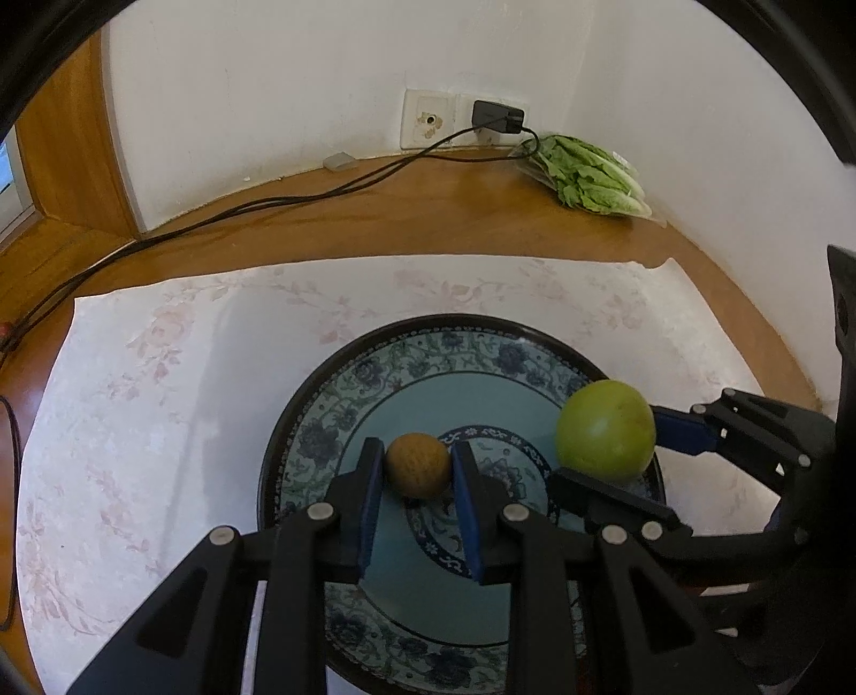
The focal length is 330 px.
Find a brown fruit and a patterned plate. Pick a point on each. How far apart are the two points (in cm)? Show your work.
Brown fruit: at (417, 459), depth: about 10.9 cm
Patterned plate: at (417, 626), depth: about 9.0 cm
Offset across the image: about 6.1 cm
Depth offset = 10.9 - 9.0 = 1.9 cm
Straight-line distance = sqrt(offset across the image^2 + depth offset^2) = sqrt(6.1^2 + 1.9^2) = 6.4 cm
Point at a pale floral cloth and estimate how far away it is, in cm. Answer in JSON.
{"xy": [170, 384], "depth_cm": 13.8}
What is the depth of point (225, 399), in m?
0.139
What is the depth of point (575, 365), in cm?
15.6
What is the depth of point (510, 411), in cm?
14.9
